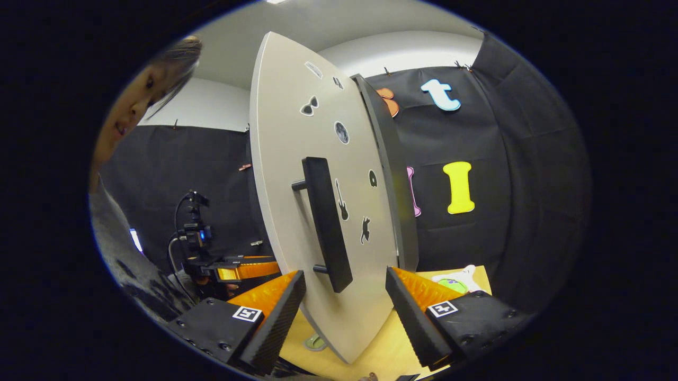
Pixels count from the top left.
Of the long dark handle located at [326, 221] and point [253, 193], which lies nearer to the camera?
Should be the long dark handle located at [326, 221].
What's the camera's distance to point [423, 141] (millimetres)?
It's 800 mm away.
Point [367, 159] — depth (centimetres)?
About 35.0 cm.
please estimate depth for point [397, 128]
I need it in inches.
It's about 33.5 in away.
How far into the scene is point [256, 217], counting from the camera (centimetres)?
Looks like 133.4 cm.
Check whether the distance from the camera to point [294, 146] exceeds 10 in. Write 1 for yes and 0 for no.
0
